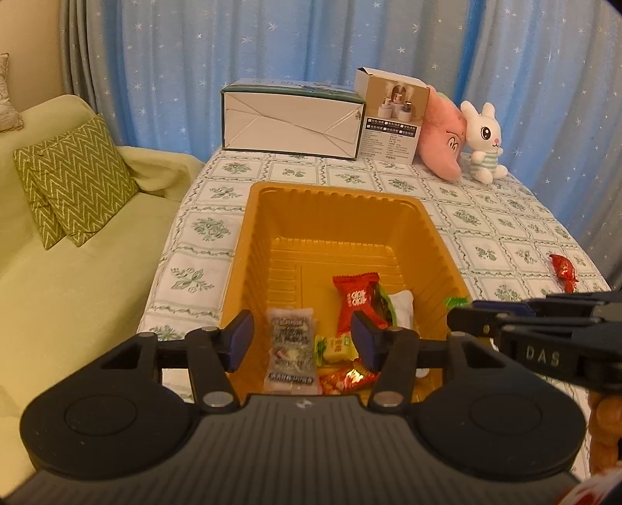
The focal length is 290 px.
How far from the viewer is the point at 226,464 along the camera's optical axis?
0.040 meters

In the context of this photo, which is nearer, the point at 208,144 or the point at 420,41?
the point at 420,41

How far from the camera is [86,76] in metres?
0.821

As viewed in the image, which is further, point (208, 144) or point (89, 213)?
point (208, 144)

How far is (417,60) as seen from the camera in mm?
647

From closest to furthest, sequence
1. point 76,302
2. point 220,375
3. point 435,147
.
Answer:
point 220,375, point 435,147, point 76,302

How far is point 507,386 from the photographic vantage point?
0.179 ft

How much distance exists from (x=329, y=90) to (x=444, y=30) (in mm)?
398

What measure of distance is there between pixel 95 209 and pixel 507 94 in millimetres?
1359

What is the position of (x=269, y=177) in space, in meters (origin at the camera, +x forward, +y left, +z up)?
(0.476, 0.058, 0.114)

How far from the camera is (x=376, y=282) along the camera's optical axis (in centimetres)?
27.9

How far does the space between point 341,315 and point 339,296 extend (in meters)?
0.035

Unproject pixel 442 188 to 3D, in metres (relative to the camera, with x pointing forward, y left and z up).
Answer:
(0.521, -0.275, 0.112)

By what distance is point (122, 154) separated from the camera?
0.940m

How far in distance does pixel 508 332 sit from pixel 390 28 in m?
0.843

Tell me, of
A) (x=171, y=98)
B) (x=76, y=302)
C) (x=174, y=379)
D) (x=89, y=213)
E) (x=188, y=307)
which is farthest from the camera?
(x=171, y=98)

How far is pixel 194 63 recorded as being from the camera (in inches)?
31.83

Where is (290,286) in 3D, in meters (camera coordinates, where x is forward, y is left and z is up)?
(0.309, 0.014, -0.043)

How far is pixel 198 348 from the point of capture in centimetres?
8.7

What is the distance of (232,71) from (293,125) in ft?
1.589

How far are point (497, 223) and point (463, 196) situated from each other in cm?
9.1

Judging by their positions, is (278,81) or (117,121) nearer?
(278,81)

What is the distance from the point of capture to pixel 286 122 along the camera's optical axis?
20.44 inches
